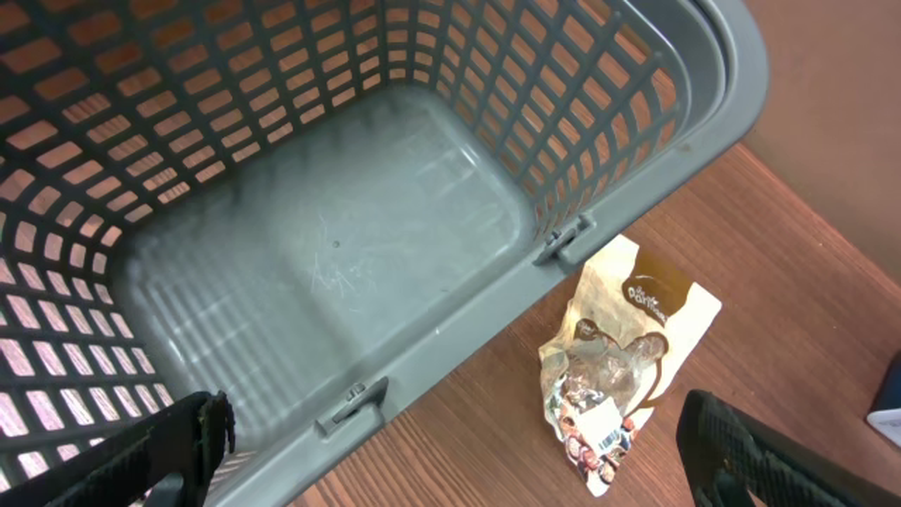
end effector to the snack bag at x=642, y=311 axial - 11.6 inches.
the snack bag side-to-side offset relative to the gripper - Right by 7.2 inches.
the grey basket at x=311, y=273 distance to camera - 16.6 inches.
L/R offset from the jaws to the grey basket - Left by 5.1 inches.
